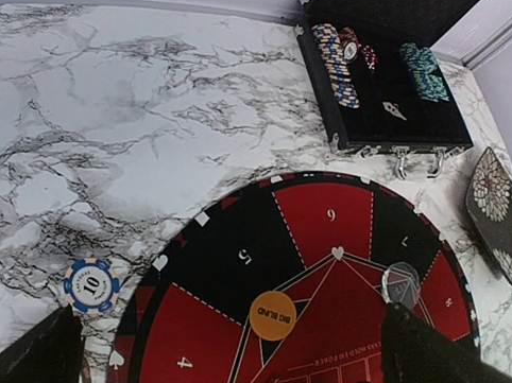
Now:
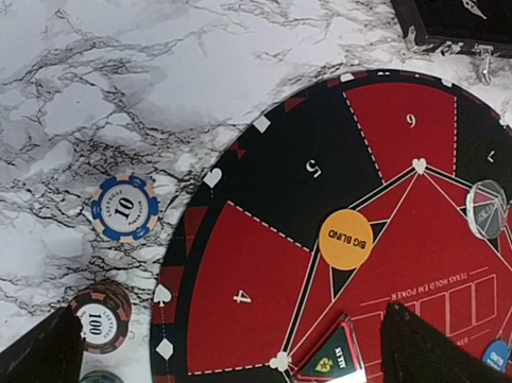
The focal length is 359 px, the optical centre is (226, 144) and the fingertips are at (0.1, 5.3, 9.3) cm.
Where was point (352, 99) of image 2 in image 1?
[279, 198]
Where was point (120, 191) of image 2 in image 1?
[88, 272]
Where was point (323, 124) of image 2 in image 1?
[254, 219]
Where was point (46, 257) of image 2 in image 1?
[13, 322]
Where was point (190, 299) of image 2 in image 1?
[140, 364]
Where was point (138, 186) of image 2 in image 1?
[103, 268]
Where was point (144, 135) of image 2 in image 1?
[103, 223]
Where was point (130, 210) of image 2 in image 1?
[96, 287]
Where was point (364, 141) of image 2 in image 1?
[289, 234]
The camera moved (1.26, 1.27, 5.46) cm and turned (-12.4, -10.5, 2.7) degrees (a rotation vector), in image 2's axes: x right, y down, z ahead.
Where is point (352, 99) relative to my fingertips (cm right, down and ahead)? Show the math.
Match in image 1: (279, 198)
Lens distortion: too large to triangulate
Depth ≈ 30.4 cm
Right of the camera ≈ 11.1 cm
Down from the camera ≈ -4.0 cm
From the fingertips = (right, down, depth) - fingertips = (11.1, -4.0, 30.4) - (0.1, 5.3, 9.3) = (11.0, -9.3, 21.1) cm
Would closing now pinch that exact spot? no
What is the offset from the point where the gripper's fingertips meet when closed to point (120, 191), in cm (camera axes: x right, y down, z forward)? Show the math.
Match in image 1: (88, 272)
Lens distortion: too large to triangulate
Depth ≈ 20.2 cm
Right of the camera ≈ -6.2 cm
Down from the camera ≈ 2.8 cm
From the fingertips = (right, down, depth) - fingertips = (-6.2, 2.8, 20.2) - (0.1, 5.3, 9.3) = (-6.3, -2.5, 10.9) cm
Would closing now pinch that exact spot? no
